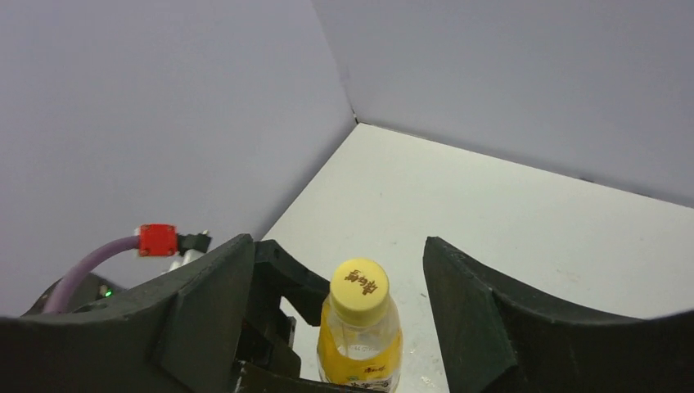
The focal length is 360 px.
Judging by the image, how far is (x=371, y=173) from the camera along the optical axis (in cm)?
86.0

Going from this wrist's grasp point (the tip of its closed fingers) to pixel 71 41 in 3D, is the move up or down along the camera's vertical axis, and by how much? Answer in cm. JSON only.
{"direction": "up", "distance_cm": 22.3}

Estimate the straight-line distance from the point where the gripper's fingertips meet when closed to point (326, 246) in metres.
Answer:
0.63

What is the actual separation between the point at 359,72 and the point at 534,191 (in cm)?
46.4

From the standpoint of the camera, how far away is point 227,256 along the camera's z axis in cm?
11.5

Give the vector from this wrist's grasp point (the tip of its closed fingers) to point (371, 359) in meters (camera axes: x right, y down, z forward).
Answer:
(0.019, 0.078, 0.058)

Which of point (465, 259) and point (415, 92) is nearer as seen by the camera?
point (465, 259)

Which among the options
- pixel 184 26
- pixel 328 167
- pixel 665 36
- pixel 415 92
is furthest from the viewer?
pixel 328 167

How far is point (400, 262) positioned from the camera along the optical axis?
693 millimetres

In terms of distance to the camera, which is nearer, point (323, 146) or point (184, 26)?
point (184, 26)

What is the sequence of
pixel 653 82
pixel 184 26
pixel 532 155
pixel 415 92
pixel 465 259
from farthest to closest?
pixel 415 92
pixel 532 155
pixel 184 26
pixel 653 82
pixel 465 259

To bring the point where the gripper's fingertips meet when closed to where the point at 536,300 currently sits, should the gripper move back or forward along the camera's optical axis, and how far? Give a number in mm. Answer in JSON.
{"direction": "back", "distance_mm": 70}

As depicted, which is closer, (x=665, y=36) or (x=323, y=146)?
(x=665, y=36)

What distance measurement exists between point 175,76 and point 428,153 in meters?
0.56

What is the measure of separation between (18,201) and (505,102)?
31.07 inches

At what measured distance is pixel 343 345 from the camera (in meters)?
0.21

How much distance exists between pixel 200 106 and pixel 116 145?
0.500 feet

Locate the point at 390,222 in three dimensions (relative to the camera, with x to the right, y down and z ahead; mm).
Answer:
(99, 56, 759)

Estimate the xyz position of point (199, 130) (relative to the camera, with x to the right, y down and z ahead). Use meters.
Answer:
(-0.264, -0.119, 0.644)

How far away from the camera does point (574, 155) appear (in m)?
0.67

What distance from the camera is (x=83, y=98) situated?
1.623ft

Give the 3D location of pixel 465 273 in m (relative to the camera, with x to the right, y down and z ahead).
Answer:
(0.034, 0.022, 0.099)

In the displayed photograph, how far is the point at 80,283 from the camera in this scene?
0.702ft

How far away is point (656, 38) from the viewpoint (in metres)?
0.46

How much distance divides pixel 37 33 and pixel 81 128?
123mm

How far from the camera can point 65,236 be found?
0.53 m

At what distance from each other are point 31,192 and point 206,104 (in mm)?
290
